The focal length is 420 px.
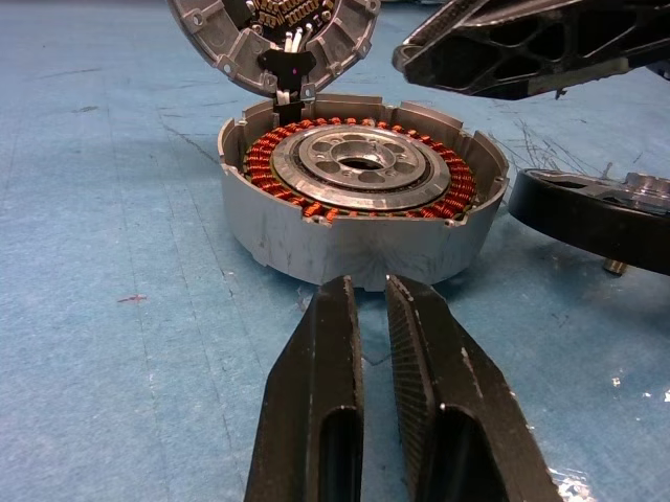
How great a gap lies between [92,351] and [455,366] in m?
0.091

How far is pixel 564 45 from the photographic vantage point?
94mm

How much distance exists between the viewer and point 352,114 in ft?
0.572

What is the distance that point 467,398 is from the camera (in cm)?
6.1

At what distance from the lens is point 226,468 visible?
86 millimetres

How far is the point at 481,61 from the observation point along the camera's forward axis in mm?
102

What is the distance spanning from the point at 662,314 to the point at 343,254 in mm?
112

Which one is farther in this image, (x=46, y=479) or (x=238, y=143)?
(x=238, y=143)

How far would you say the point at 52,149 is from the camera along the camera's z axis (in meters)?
0.183

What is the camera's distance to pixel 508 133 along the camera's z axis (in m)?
0.251

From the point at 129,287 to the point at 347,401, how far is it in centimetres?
9.1

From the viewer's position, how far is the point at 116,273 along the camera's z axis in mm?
127

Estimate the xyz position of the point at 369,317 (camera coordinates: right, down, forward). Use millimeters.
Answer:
(10, 19, 124)

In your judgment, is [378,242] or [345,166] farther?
[345,166]

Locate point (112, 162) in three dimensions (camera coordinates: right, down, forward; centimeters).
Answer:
(-9.8, -4.0, 17.9)

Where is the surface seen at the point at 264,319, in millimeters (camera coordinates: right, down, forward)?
(-21, 19, 119)

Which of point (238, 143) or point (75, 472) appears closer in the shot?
point (75, 472)

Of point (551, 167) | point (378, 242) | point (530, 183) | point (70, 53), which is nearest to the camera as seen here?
point (378, 242)

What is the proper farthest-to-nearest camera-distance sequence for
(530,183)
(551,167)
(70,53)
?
(70,53)
(551,167)
(530,183)

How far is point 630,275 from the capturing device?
15.2cm

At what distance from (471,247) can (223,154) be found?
8.1 centimetres

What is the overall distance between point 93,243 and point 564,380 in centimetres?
15.1
